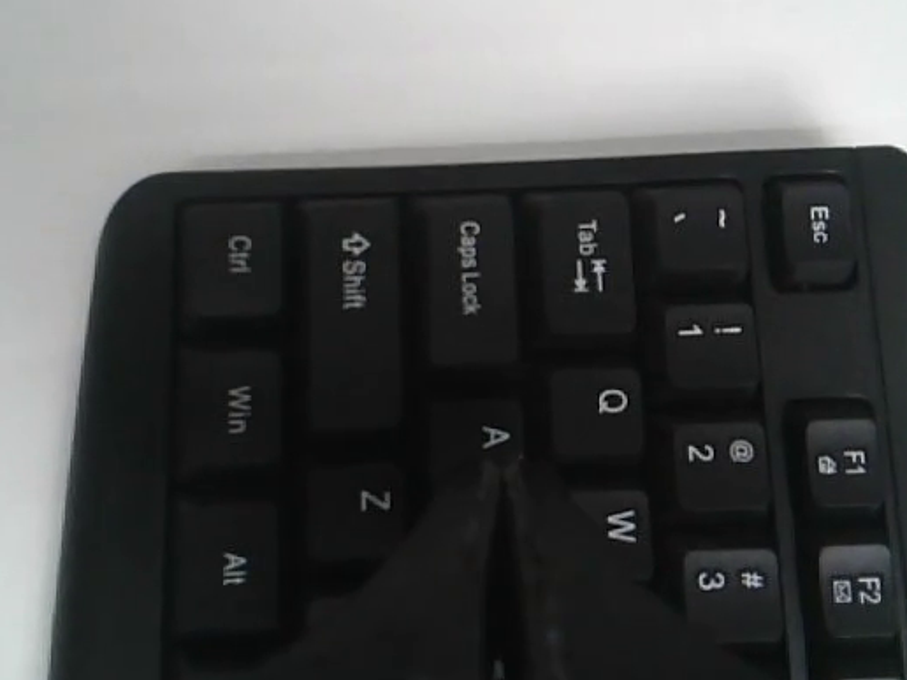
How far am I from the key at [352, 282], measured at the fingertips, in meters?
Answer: Something like 0.05 meters.
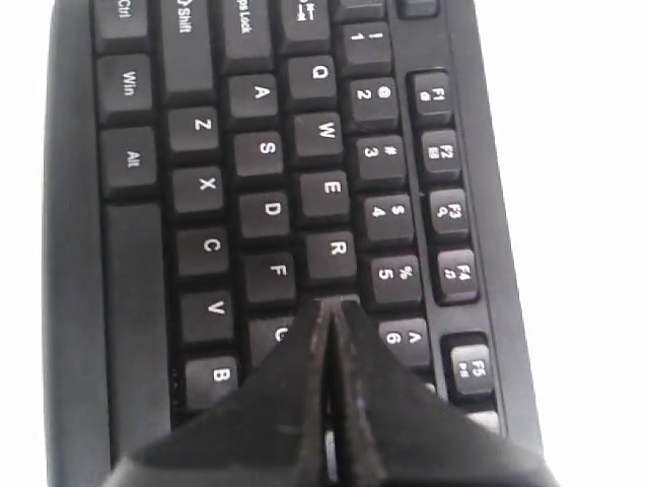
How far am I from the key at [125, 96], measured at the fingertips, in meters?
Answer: Something like 0.10 meters.
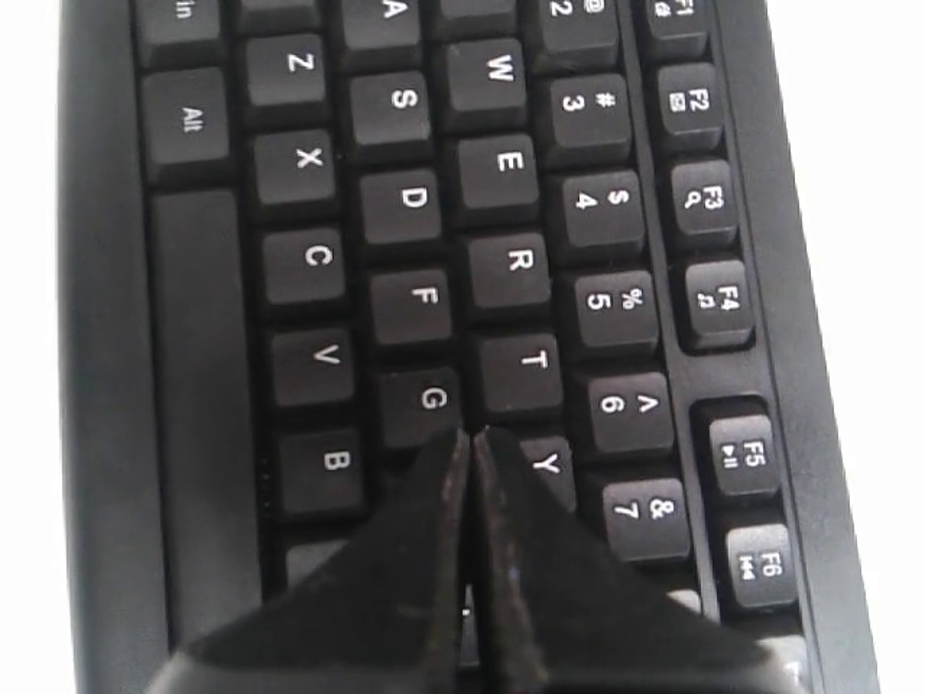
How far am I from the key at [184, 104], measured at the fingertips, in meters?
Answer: Something like 0.09 meters.
